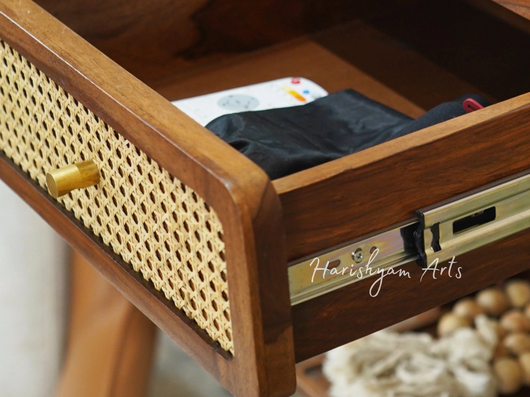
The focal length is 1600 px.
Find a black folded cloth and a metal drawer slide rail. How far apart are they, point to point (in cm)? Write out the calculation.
Black folded cloth: pixel (321, 129), depth ~ 95.8 cm
Metal drawer slide rail: pixel (458, 223), depth ~ 85.4 cm
Gap across the image ~ 8.9 cm
Depth gap = 95.8 - 85.4 = 10.4 cm
Total distance = sqrt(gap across the image**2 + depth gap**2) = sqrt(8.9**2 + 10.4**2) = 13.7 cm
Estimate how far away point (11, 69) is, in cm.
95.0
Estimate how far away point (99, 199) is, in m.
0.895
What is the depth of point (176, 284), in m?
0.846
